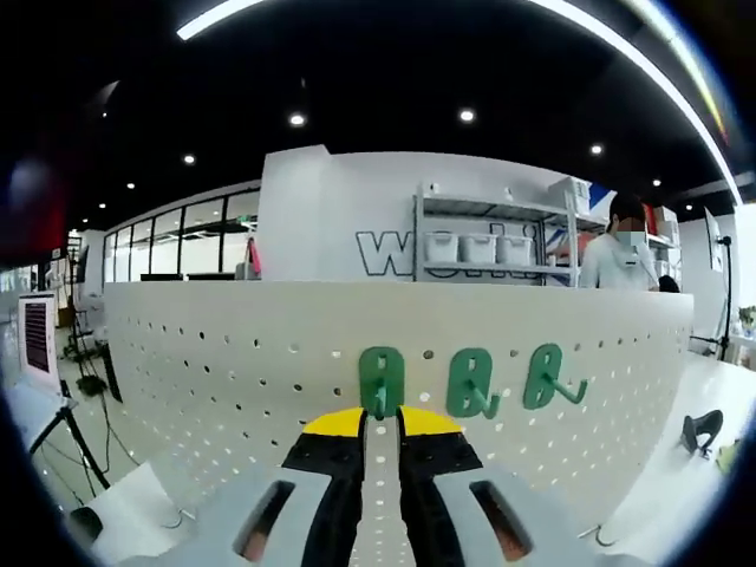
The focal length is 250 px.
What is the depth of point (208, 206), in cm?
318.3
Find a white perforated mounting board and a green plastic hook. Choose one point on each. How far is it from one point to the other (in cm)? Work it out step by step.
White perforated mounting board: pixel (214, 366), depth: about 14.4 cm
Green plastic hook: pixel (380, 380), depth: about 13.4 cm
Gap in the image plane: about 11.9 cm
Depth gap = 14.4 - 13.4 = 1.0 cm
Straight-line distance = sqrt(gap in the image plane^2 + depth gap^2) = sqrt(11.9^2 + 1.0^2) = 11.9 cm
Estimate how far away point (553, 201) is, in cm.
219.8
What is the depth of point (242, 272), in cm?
226.1
